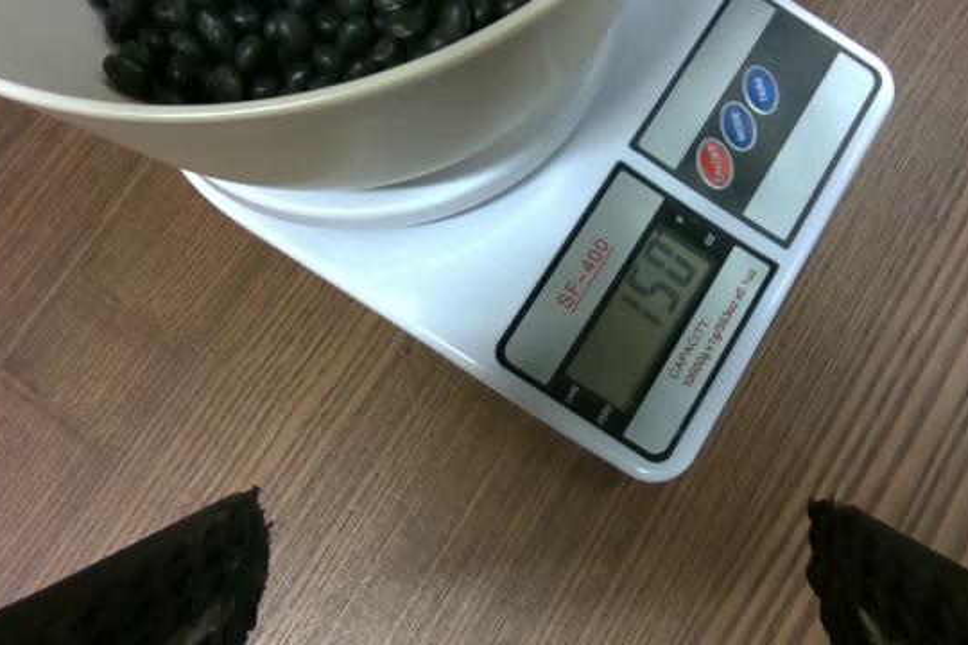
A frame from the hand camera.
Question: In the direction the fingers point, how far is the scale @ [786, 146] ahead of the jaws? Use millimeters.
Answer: 110

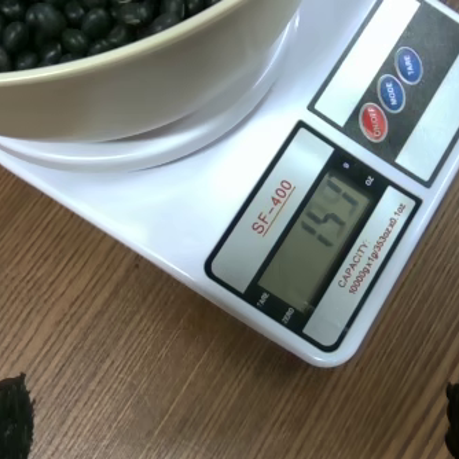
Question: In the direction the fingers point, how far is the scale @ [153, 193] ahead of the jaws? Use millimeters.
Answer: 83

